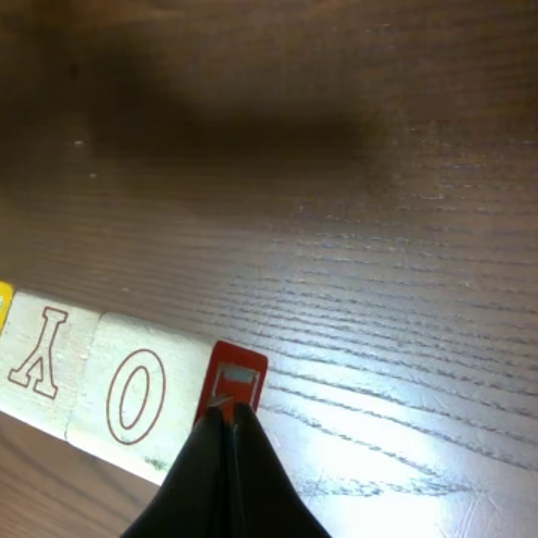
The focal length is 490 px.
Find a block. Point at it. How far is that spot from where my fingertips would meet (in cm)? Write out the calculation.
Where the fingertips would meet: pixel (212, 445), depth ≈ 9.5 cm
Block: pixel (33, 375), depth ≈ 12.0 cm
Ahead = object depth − fingertip depth = 12.0 − 9.5 = 2.5 cm
Right of the fingertips ≈ -4.4 cm
Down from the fingertips ≈ -0.8 cm
Straight-line distance = √(ahead² + right² + down²) = √(2.5² + (-4.4)² + (-0.8)²) = 5.1 cm
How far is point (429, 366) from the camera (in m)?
0.180
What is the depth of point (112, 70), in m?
0.221
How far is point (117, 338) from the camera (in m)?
0.114
